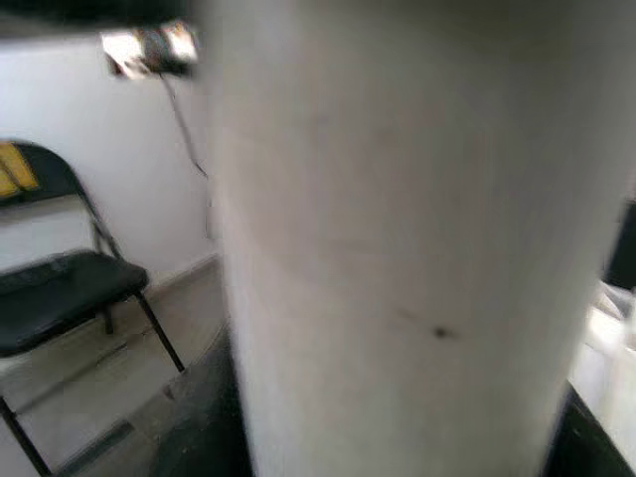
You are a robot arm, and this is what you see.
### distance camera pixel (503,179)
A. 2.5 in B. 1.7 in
B

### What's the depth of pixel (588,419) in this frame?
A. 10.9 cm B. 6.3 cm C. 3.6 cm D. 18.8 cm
B

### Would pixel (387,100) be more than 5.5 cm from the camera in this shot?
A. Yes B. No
B

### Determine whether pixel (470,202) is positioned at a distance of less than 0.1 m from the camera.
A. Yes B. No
A

